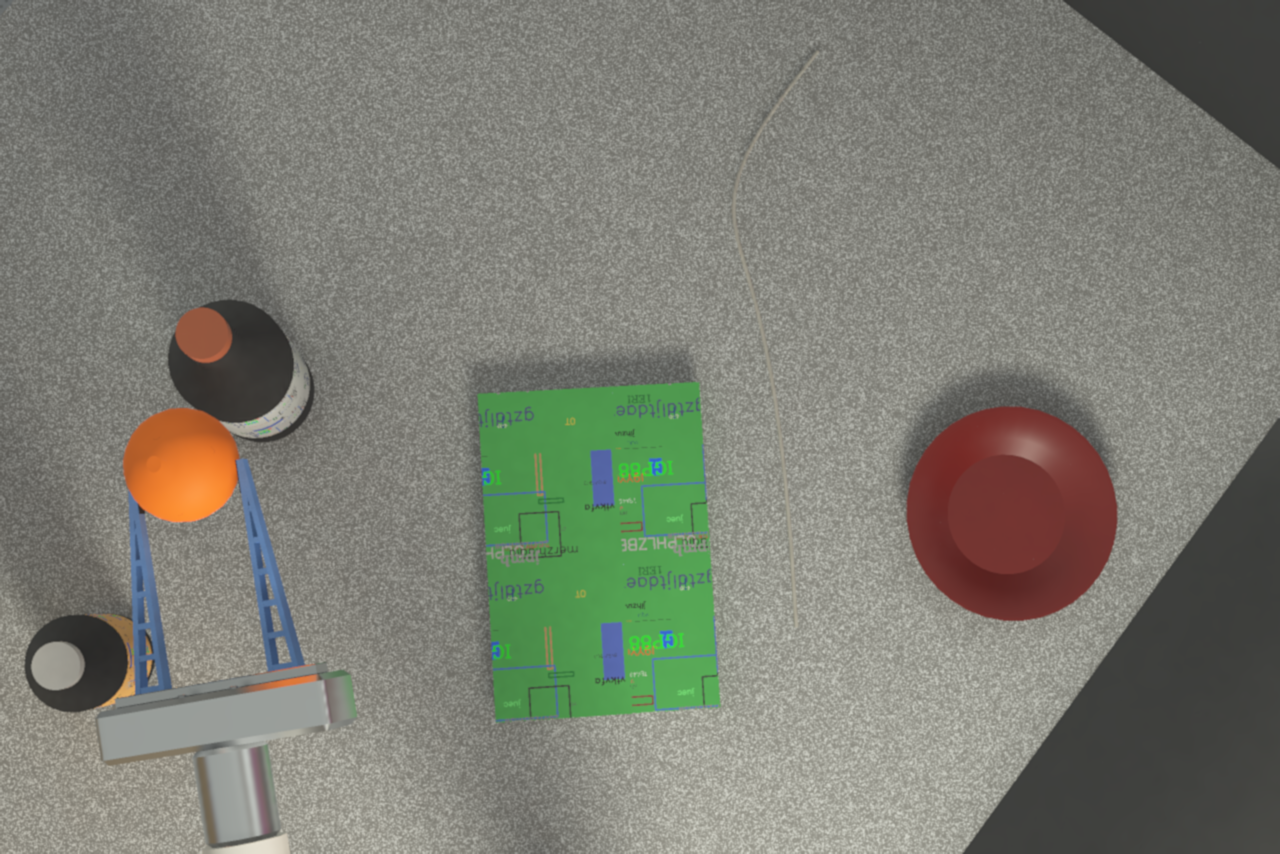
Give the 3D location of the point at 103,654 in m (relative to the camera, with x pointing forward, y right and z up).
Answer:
(1.264, -0.348, -0.148)

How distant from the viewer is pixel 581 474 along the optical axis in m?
1.42

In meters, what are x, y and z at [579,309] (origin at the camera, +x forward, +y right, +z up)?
(1.449, -0.045, 0.087)

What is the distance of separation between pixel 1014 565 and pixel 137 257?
68.7 cm

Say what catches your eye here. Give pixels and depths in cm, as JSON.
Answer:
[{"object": "bottle", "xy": [241, 370], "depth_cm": 119.7}]

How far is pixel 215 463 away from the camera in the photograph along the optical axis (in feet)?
3.67

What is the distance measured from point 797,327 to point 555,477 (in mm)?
215

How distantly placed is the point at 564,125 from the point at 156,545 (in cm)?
43.1

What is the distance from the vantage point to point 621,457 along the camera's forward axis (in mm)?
1423

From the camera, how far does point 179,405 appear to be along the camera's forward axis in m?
1.42

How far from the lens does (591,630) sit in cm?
141.0

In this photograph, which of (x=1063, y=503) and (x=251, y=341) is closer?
(x=251, y=341)

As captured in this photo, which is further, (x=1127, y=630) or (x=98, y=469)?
(x=1127, y=630)

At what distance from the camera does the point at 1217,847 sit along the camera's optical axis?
1.43 m

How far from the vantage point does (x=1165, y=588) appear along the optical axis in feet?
6.47

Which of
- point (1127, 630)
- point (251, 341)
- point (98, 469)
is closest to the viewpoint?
point (251, 341)

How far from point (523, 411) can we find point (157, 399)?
0.27 meters

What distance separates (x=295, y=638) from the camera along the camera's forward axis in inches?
44.22
